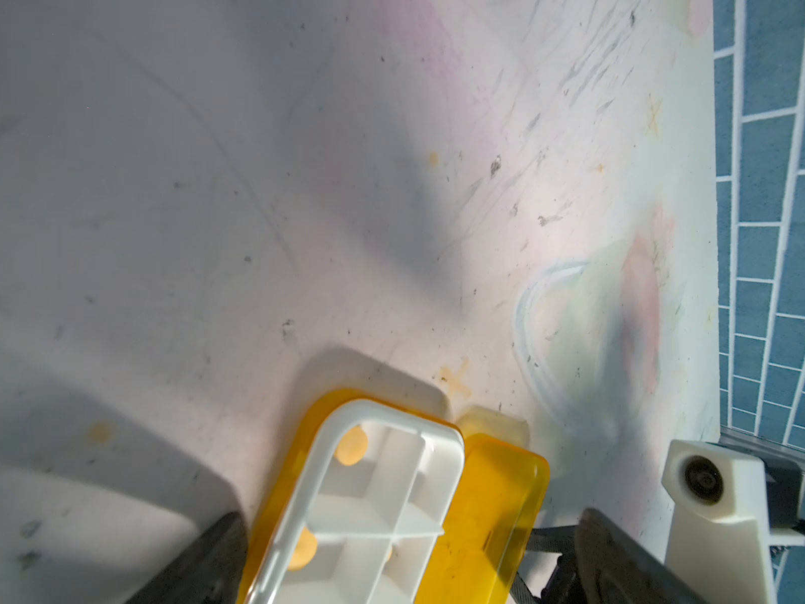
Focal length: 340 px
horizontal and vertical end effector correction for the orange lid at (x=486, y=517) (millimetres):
right: 33; down: 46
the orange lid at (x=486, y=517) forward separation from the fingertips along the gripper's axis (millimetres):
32
